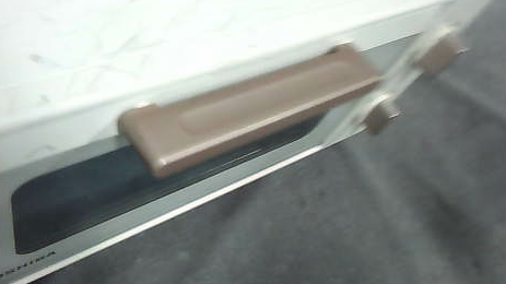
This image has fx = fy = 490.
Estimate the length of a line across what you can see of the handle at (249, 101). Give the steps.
Actual span ≈ 2.6 cm
Edges: (243, 82), (260, 137)
Apparent span = sqrt((260 - 243)^2 + (137 - 82)^2) = 58 px
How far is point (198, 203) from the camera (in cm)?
37.8
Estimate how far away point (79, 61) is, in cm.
17.8
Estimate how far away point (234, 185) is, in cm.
39.2
